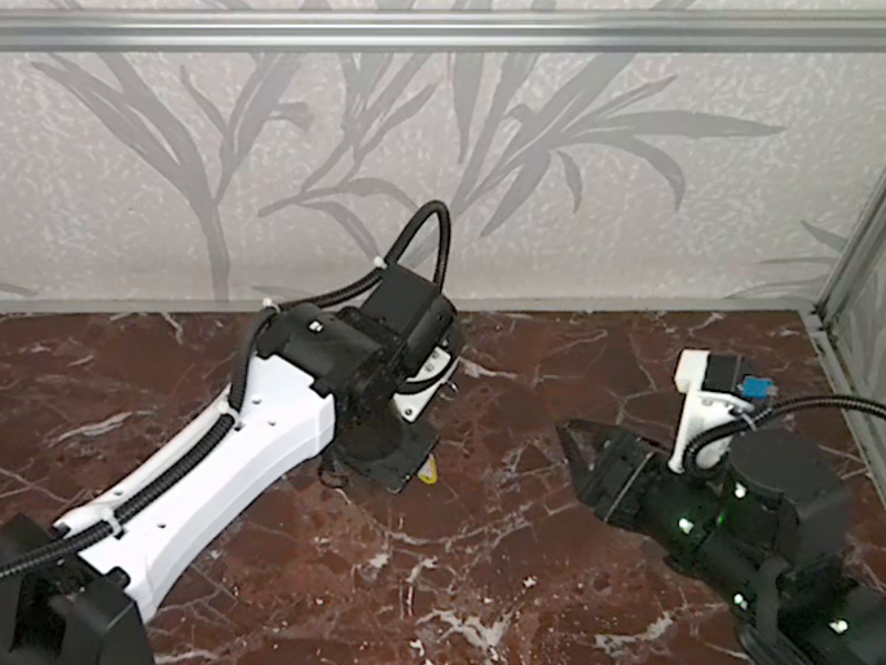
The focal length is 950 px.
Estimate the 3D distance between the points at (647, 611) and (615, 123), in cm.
54.0
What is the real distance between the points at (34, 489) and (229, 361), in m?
0.28
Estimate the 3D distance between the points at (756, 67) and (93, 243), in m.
0.80
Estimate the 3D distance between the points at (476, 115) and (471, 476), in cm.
40.7
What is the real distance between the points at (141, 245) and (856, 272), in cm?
90.6
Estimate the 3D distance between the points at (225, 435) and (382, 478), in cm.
23.5
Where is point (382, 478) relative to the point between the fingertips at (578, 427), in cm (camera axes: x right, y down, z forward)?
-15.9, 4.1, 0.2
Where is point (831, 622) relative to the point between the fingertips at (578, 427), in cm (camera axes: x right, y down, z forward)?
9.9, 10.9, -20.3
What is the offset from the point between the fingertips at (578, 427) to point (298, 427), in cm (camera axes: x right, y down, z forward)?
-22.0, -0.7, -18.3
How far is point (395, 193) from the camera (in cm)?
115.5
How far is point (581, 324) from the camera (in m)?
1.23
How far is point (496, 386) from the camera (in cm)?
116.4
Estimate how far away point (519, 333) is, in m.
1.22
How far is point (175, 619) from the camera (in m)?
0.96
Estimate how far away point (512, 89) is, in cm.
105.3
